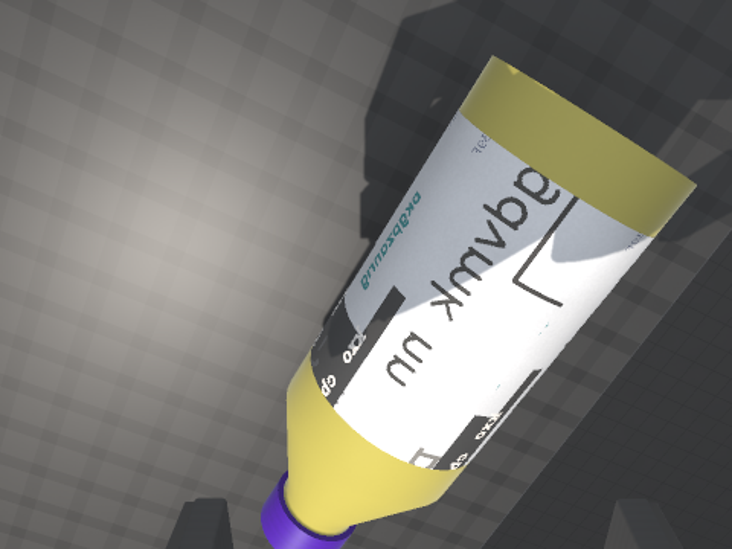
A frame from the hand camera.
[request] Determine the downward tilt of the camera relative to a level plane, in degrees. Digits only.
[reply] 65
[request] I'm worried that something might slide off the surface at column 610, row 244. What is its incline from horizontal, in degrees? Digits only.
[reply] 20
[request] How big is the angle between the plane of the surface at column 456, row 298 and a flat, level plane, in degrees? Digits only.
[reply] 26
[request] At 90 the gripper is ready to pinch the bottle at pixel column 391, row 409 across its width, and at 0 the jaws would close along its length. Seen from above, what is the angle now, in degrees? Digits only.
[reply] 60
